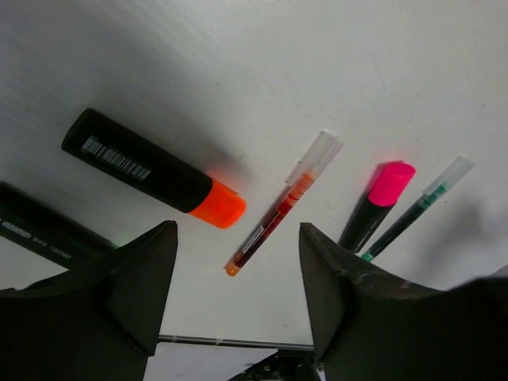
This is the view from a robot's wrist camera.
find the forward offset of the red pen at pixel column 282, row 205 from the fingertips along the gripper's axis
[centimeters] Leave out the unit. 5.2
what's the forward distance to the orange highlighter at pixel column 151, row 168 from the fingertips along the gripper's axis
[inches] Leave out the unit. 1.0
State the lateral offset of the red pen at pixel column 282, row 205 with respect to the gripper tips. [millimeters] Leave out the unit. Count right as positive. 30
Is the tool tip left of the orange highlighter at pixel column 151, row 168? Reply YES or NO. NO.
